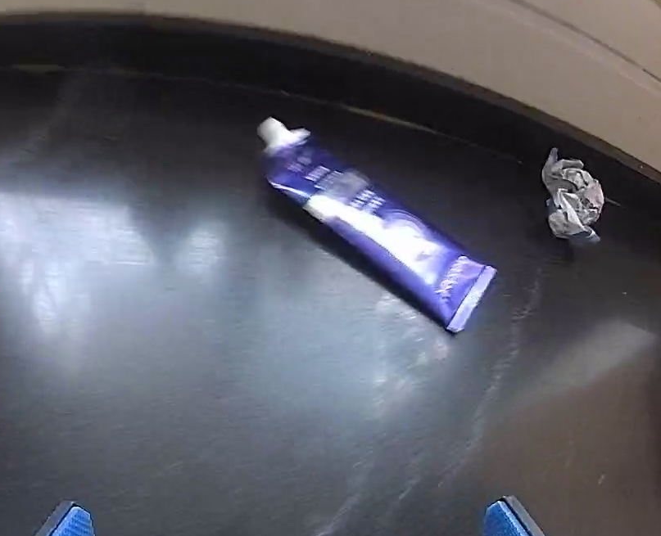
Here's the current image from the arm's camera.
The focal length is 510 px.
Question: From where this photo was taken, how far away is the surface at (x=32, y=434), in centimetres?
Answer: Roughly 17.0 centimetres.

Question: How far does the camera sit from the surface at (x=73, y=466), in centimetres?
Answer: Approximately 16.8 centimetres.

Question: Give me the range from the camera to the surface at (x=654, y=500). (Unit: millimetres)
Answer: 231 millimetres, roughly.

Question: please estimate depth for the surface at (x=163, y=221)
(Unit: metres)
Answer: I'd say 0.245 metres.

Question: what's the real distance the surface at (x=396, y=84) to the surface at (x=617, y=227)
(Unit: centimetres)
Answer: approx 20.5 centimetres

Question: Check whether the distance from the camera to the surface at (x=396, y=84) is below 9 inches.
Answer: no

